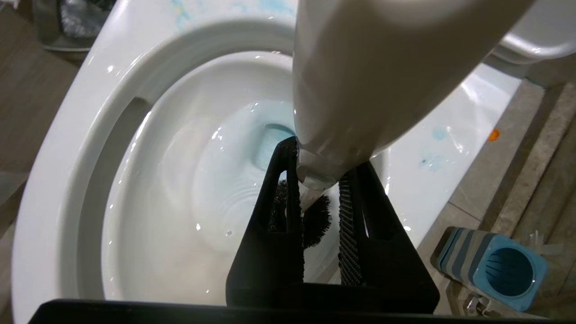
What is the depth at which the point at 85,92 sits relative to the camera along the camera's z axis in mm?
290

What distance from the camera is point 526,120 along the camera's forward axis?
0.674 meters

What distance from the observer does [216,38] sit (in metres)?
0.317

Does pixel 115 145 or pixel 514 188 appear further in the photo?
pixel 514 188

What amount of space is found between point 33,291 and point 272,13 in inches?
13.71

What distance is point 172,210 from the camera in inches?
15.82

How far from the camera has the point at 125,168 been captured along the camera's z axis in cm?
34.5

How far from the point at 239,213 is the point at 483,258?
0.423 meters

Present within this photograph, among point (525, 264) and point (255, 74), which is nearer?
point (255, 74)

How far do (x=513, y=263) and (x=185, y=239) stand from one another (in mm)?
544

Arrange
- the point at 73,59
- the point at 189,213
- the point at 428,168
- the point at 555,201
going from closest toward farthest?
the point at 428,168 < the point at 189,213 < the point at 73,59 < the point at 555,201

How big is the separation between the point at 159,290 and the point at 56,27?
425mm

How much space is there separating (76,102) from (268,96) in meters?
0.226

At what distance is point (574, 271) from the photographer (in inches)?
21.58

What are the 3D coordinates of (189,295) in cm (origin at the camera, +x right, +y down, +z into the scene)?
(-12.5, 17.2, 36.2)

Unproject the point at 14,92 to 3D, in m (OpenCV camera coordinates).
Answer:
(-0.532, -0.128, 0.558)

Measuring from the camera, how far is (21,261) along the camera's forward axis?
0.269 meters

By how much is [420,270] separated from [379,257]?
0.034ft

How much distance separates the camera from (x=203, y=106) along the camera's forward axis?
0.397 m

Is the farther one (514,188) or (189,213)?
(514,188)

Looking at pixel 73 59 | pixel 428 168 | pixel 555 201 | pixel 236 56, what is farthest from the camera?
pixel 555 201

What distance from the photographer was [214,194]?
1.412 ft

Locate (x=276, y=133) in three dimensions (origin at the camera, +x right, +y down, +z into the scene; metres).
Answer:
(-0.019, -0.042, 0.472)
